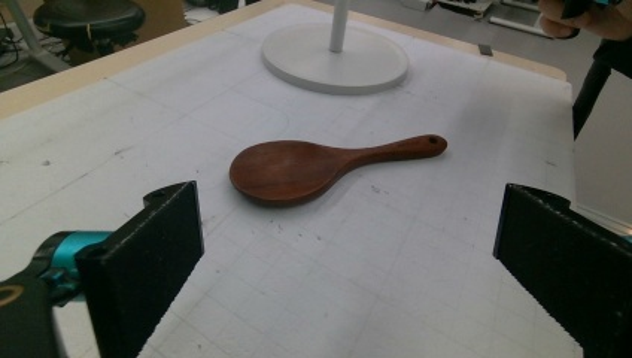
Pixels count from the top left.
Of the point at (410, 224) and the point at (46, 117), the lower depth value goes to the point at (410, 224).
The real-world distance between the point at (410, 224) and the point at (529, 114) is approximately 10.6 inches.
The direct distance between the point at (182, 90) and the point at (324, 67) works out to 6.9 inches.
The camera is separated from the point at (182, 90) by 14.6 inches.
The estimated distance from the point at (111, 48) to the point at (328, 245) is 45.7 inches.
